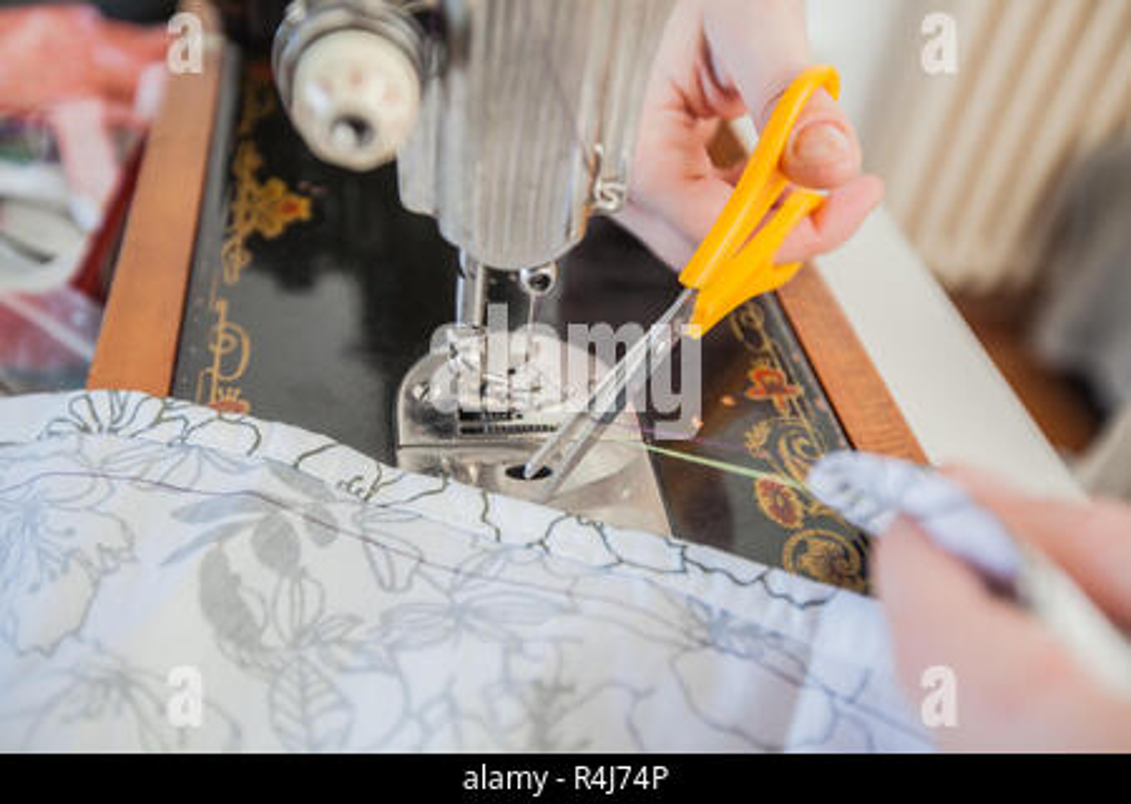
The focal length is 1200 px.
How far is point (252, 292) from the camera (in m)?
0.445
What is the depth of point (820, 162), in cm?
34.9
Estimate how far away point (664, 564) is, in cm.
34.5
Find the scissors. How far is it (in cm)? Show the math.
Location: (704, 277)
Opposite edges: (544, 498), (835, 71)
Apparent span = sqrt((835 - 544)^2 + (498 - 71)^2) = 517 px
Actual span ≈ 16.0 cm
Distance = focal length * actual span / apparent span = 1200 * 16.0 / 517 = 37.1 cm
